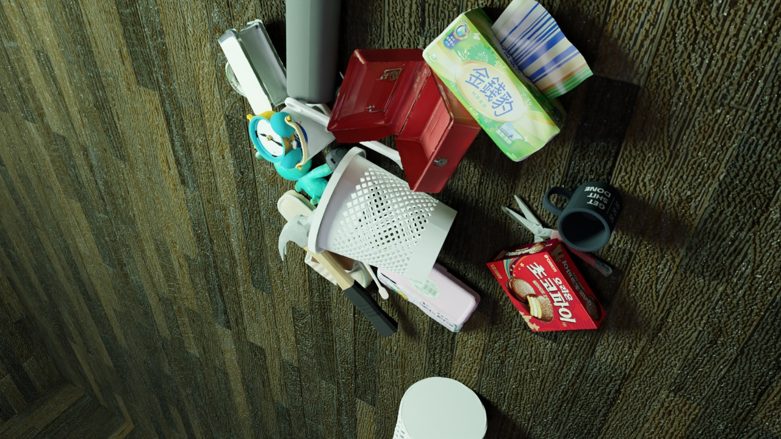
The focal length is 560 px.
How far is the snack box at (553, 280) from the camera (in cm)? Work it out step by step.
Edges: (521, 245), (574, 329)
Actual span ≈ 16.4 cm
Span in the image = √((574 - 521)² + (329 - 245)²) = 99 px
Depth = focal length × actual span / span in the image = 560 × 16.4 / 99 = 92.8 cm
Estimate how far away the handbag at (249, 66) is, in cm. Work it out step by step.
Edges: (233, 28), (268, 110)
Actual span ≈ 15.9 cm
Span in the image = √((268 - 233)² + (110 - 28)²) = 89 px
Depth = focal length × actual span / span in the image = 560 × 15.9 / 89 = 100.0 cm
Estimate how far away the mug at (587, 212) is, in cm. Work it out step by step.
Edges: (542, 204), (622, 204)
Actual span ≈ 11.3 cm
Span in the image = 622 - 542 = 80 px
Depth = focal length × actual span / span in the image = 560 × 11.3 / 80 = 79.1 cm
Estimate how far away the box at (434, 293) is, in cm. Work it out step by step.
Edges: (377, 269), (462, 326)
Actual span ≈ 19.8 cm
Span in the image = √((462 - 377)² + (326 - 269)²) = 102 px
Depth = focal length × actual span / span in the image = 560 × 19.8 / 102 = 108.7 cm
